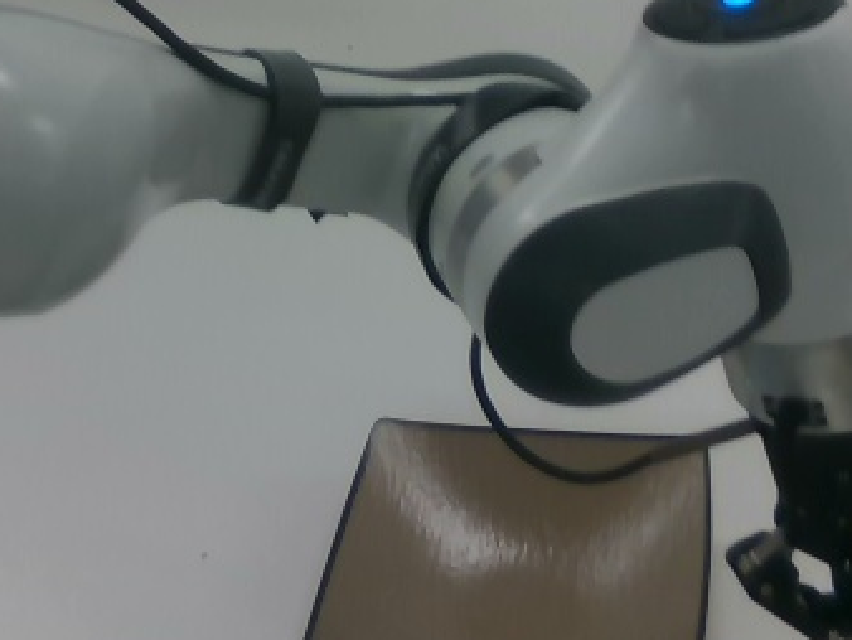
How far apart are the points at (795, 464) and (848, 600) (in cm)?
11.0
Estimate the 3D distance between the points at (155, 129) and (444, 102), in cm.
15.7
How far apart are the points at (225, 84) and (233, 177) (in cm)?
4.2
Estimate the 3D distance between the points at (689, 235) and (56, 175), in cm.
22.0
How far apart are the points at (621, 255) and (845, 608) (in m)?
0.271
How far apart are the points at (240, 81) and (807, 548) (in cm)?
32.1
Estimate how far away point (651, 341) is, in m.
0.545
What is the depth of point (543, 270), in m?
0.538
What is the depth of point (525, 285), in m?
0.542
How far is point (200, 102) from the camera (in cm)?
58.2
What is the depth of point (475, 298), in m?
0.564
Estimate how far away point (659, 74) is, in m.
0.546
